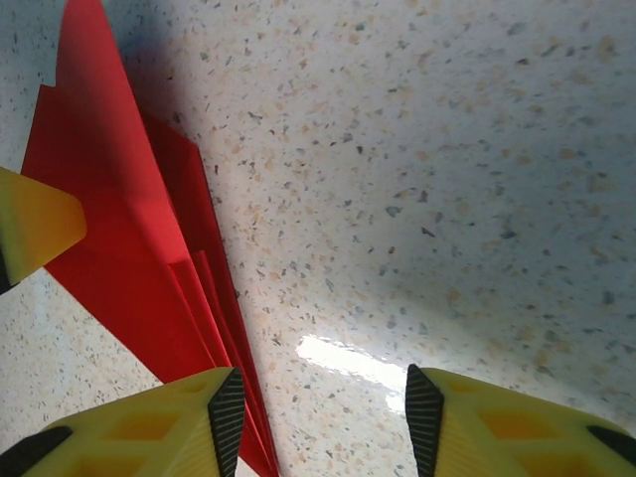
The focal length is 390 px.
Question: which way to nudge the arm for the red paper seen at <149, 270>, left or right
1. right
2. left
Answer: 2.

